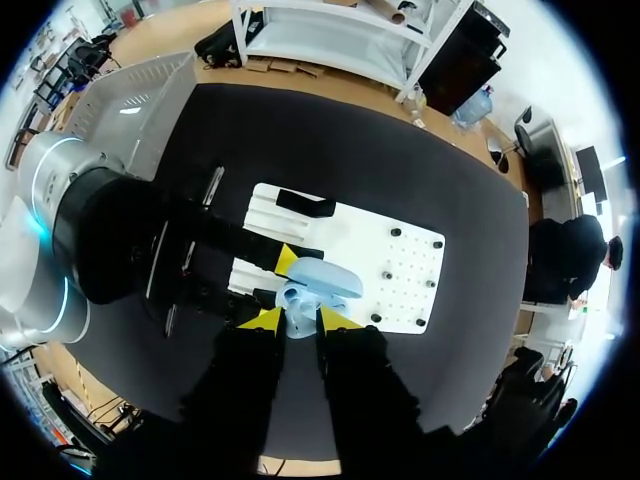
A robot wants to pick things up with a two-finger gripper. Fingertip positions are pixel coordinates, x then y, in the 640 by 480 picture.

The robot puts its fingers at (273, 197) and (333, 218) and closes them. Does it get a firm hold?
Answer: Yes

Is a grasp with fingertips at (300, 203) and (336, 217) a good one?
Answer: No

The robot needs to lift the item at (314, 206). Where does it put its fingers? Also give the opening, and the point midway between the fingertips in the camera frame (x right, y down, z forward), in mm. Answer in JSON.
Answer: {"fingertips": [[299, 223], [307, 191]], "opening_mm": 42, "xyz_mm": [-5, -32, 263]}

